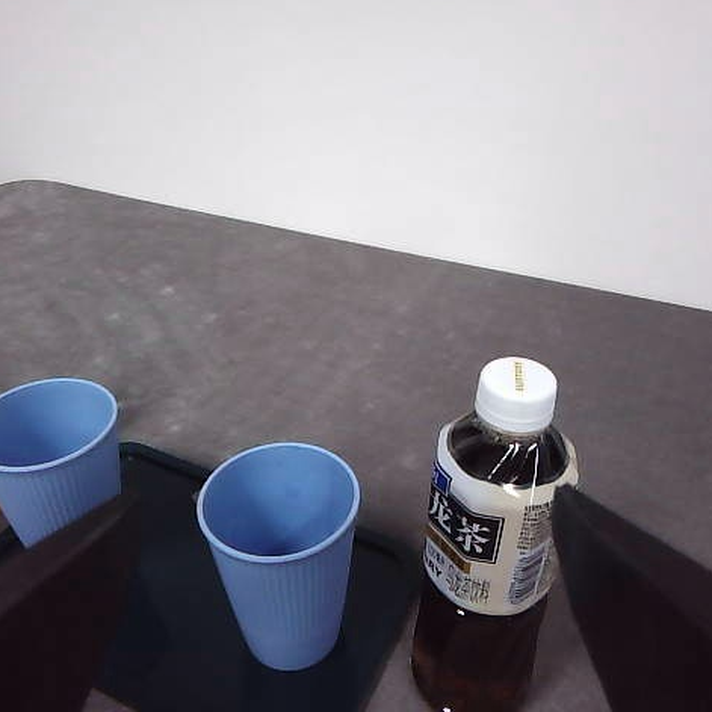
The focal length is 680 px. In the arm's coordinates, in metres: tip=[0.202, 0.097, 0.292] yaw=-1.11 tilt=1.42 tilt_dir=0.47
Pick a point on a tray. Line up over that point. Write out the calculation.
Tray: at (177, 655)
Going straight down, the gripper lands: below the picture
Gap right in the picture: about -0.107 m
Gap up in the picture: about 0.160 m
Picture right, in the arm's axes = (cos(yaw), sin(yaw)) = (cos(-1.11), sin(-1.11)) = (0.445, -0.896)
Picture up, in the arm's axes = (-sin(yaw), cos(yaw)) = (0.896, 0.445)
Move = gap right * picture right + gap up * picture up = -0.107 * (0.445, -0.896) + 0.160 * (0.896, 0.445) = (0.096, 0.167) m
New position = tip + move = (0.202, 0.097) + (0.096, 0.167) = (0.298, 0.264) m
Distance to move = sqrt(0.096^2 + 0.167^2) = 0.193 m
Already lined up (within 0.02 m)? 0.193 >= 0.02, so no
